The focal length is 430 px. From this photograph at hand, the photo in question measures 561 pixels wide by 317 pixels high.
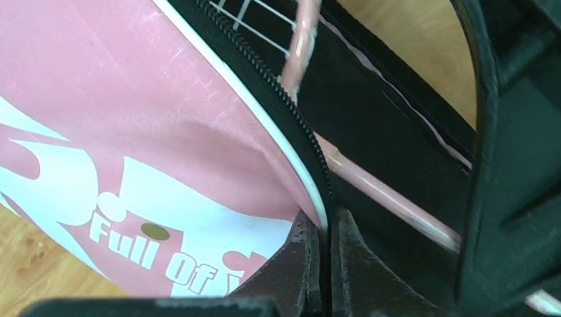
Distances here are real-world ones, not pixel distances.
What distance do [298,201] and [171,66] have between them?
0.182 feet

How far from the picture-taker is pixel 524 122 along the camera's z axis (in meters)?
0.114

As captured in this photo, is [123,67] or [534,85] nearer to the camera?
[534,85]

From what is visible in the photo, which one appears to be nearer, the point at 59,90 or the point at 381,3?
the point at 59,90

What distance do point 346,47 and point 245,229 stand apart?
140mm

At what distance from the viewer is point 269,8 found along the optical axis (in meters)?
0.252

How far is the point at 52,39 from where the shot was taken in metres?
0.154

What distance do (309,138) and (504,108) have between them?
55 mm

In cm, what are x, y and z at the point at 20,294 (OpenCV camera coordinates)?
(-16.0, 8.5, 28.7)

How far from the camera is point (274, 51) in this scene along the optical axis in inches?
9.94

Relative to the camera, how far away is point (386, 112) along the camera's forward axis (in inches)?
9.54

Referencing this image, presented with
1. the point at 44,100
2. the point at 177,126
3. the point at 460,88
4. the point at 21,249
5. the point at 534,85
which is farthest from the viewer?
the point at 21,249

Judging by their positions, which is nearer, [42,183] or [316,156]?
[316,156]

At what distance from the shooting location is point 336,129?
0.807ft

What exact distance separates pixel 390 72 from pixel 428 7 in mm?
44

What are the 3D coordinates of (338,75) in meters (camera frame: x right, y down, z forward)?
(0.034, -0.047, 0.248)

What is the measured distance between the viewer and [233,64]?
0.386ft

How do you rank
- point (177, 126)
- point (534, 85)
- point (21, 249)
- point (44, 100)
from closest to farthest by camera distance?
point (534, 85) → point (177, 126) → point (44, 100) → point (21, 249)

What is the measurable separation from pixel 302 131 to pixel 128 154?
0.072 m

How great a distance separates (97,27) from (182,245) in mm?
80

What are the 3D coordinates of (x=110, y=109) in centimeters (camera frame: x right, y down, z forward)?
(-5.7, -1.6, 15.5)

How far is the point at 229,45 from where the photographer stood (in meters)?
0.117

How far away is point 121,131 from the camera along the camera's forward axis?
156 mm
